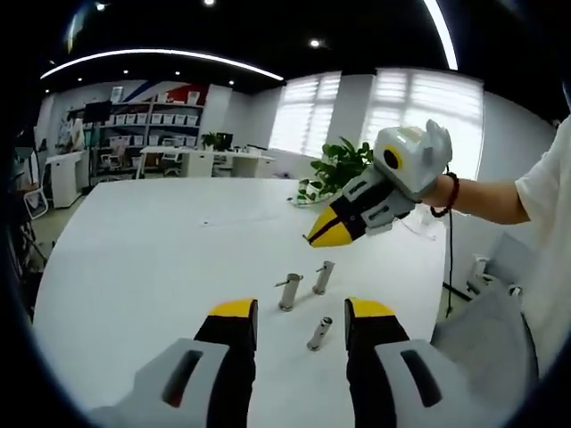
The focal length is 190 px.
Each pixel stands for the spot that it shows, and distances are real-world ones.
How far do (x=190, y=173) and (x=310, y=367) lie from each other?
299.0cm

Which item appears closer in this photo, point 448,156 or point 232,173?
point 448,156

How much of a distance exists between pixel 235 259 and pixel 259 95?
5.483m

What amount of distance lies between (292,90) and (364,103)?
6.608 feet

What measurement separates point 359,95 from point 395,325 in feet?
10.677

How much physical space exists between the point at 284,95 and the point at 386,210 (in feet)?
15.148

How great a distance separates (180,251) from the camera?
33.7 centimetres

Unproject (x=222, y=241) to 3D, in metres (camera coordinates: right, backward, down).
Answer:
(-0.182, -0.424, 0.057)

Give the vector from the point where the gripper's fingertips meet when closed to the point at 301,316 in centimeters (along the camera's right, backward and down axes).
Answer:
(0.0, -15.4, 9.9)

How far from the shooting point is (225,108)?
4397mm

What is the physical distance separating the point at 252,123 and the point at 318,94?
2297mm

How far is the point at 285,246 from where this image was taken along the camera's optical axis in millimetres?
473

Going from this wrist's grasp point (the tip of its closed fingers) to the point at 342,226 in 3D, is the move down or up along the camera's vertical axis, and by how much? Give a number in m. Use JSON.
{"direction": "up", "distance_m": 0.048}

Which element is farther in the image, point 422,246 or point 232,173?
point 232,173

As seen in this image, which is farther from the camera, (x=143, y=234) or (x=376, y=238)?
(x=376, y=238)

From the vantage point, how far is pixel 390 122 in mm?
2232

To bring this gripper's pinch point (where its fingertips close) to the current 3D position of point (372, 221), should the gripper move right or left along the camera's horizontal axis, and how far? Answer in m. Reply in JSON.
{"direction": "right", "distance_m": 0.079}

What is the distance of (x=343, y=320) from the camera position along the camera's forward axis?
0.276 meters

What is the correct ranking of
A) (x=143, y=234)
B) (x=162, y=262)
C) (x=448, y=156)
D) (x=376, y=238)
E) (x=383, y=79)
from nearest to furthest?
(x=448, y=156), (x=162, y=262), (x=143, y=234), (x=376, y=238), (x=383, y=79)

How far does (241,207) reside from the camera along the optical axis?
0.667m

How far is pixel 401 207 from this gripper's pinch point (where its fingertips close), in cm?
15.2

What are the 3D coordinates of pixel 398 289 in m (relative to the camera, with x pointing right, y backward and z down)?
(0.239, -0.383, 0.172)

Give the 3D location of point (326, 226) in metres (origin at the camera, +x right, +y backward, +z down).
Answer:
(0.032, -0.221, 0.010)

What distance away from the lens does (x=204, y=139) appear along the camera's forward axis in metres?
2.856

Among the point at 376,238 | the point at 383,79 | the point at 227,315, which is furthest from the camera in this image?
the point at 383,79

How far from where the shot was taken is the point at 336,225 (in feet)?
0.700

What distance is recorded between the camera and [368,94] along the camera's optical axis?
91.91 inches
